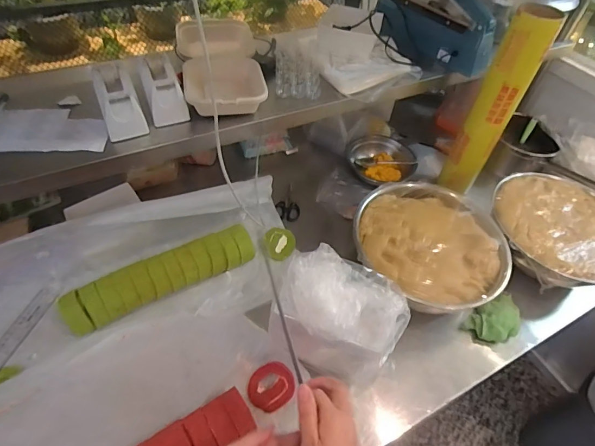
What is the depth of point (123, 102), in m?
0.614
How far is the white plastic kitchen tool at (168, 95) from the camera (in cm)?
67.7
